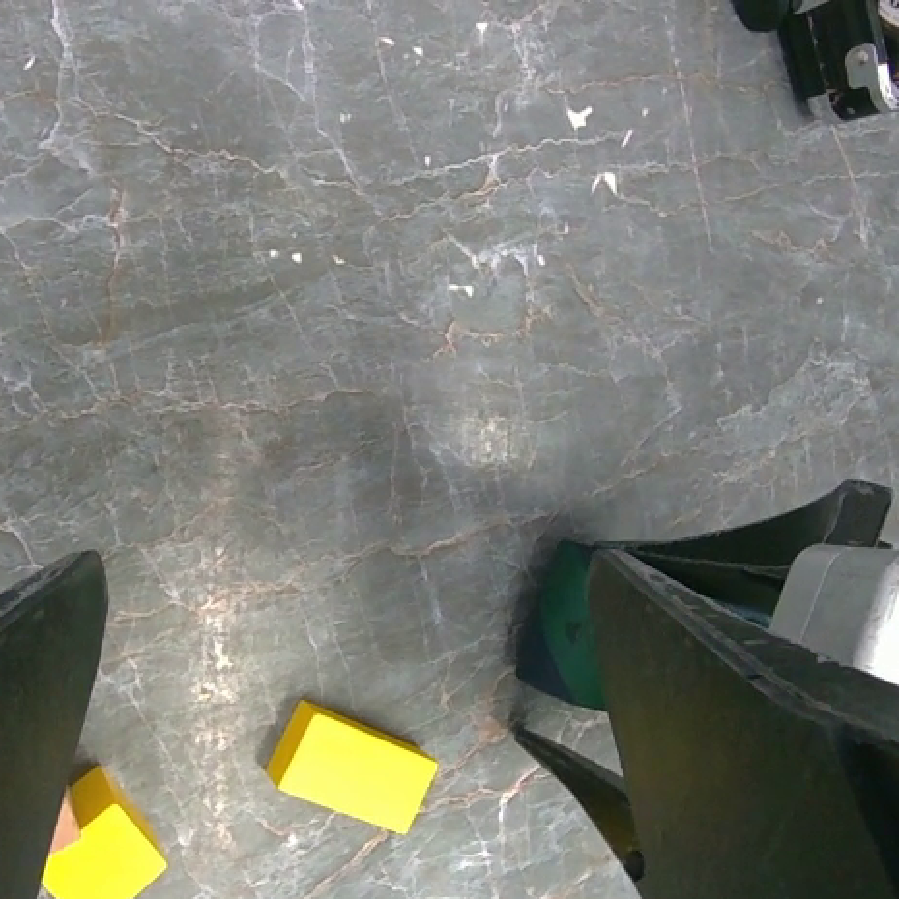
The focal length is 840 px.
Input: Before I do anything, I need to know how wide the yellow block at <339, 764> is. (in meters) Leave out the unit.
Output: 0.027
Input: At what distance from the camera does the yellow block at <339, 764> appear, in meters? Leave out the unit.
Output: 0.254
